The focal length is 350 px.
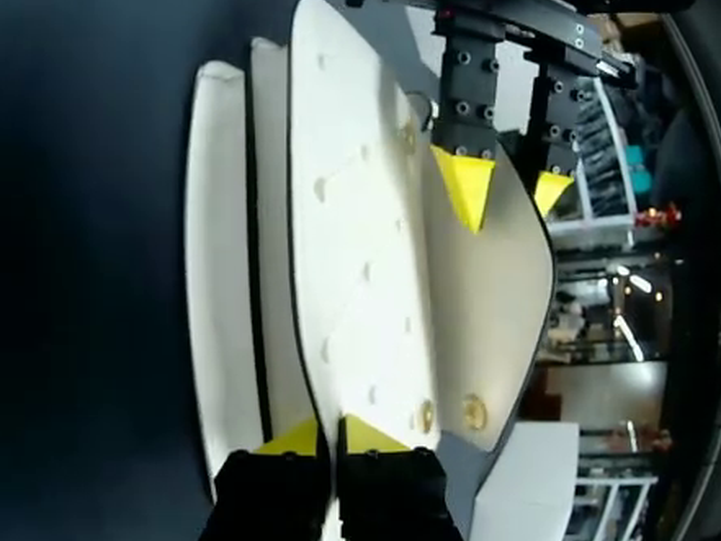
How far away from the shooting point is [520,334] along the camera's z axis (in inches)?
5.45

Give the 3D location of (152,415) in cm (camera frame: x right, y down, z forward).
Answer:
(-7.2, 5.1, 9.8)

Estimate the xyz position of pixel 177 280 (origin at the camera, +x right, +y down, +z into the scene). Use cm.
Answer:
(-6.7, 0.3, 11.4)

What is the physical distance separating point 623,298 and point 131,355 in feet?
14.458

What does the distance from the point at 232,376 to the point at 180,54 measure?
0.142 meters

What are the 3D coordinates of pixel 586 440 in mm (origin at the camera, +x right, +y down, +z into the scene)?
(2087, 1483, 2369)

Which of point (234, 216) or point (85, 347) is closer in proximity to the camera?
point (85, 347)

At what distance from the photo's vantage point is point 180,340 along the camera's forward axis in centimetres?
11.2

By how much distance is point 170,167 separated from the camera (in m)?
0.114

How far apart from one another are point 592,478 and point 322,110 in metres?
3.459

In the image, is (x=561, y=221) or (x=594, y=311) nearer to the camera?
(x=561, y=221)

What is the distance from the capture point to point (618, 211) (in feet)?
6.162

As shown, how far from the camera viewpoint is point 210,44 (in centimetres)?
13.0

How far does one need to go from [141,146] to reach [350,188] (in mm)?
80

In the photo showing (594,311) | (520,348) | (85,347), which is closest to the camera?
(85,347)

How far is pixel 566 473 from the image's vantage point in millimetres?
400

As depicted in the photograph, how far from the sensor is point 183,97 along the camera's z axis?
11.9 centimetres

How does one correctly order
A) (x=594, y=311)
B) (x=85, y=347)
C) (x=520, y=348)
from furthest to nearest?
1. (x=594, y=311)
2. (x=520, y=348)
3. (x=85, y=347)

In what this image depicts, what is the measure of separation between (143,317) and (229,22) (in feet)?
0.507

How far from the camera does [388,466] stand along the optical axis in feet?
0.257

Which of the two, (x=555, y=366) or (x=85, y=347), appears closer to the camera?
(x=85, y=347)

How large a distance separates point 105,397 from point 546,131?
0.679ft

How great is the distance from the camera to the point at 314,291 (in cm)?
9.5
